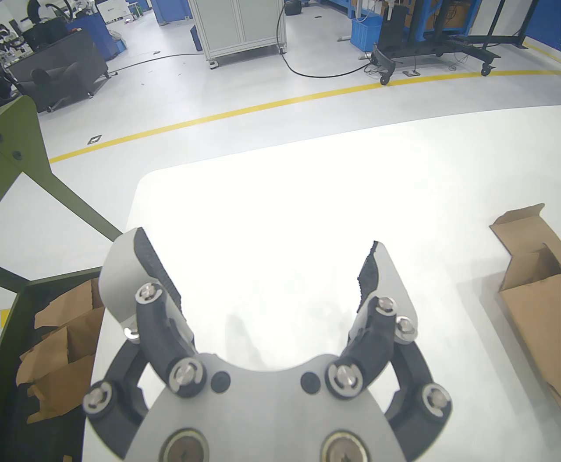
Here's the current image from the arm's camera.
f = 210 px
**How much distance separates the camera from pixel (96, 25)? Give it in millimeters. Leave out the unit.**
3117

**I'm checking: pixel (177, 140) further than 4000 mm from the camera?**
No

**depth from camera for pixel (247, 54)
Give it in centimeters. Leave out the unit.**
252.1

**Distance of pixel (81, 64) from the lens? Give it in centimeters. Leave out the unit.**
232.5

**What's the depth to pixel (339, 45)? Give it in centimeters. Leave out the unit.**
231.1

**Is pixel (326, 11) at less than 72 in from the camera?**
No

